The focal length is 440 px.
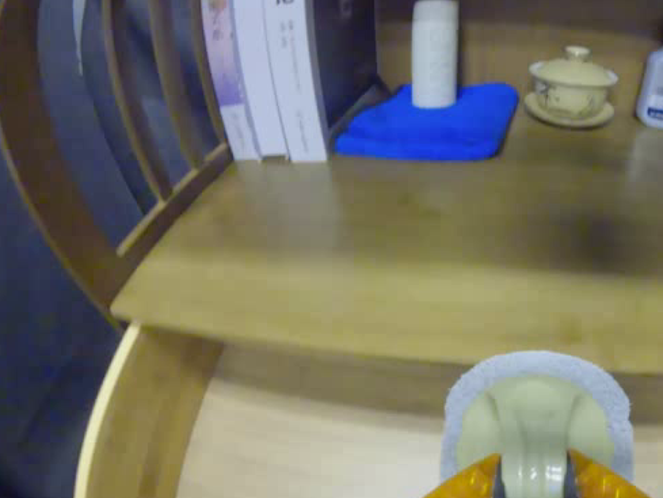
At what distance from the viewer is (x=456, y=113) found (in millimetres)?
367

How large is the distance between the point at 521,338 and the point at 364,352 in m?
0.078

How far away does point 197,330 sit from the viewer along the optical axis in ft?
0.846

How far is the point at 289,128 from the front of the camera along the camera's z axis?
367 mm

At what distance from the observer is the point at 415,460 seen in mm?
265

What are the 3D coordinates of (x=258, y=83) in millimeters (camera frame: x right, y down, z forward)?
(-77, -153, 342)

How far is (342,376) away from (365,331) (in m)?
0.131

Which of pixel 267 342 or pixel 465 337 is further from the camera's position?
pixel 267 342

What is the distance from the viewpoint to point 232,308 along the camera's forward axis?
0.855ft

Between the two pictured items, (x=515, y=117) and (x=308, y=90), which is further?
(x=515, y=117)

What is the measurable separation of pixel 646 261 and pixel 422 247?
136mm

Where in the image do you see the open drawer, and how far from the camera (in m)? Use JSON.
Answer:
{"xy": [297, 470], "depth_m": 0.283}

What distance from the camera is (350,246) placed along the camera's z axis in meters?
0.276

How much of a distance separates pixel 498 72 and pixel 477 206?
0.226 meters

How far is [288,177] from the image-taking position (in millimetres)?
367

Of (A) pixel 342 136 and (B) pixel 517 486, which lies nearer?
(B) pixel 517 486

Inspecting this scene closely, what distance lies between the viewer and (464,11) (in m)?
0.367

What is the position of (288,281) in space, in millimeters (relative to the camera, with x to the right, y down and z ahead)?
(-27, 21, 265)
